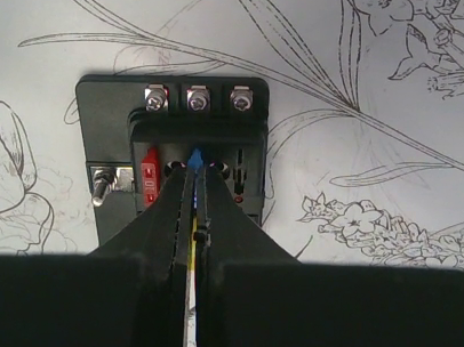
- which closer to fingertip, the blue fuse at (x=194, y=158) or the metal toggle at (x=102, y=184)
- The blue fuse.
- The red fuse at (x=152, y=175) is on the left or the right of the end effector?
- Left.
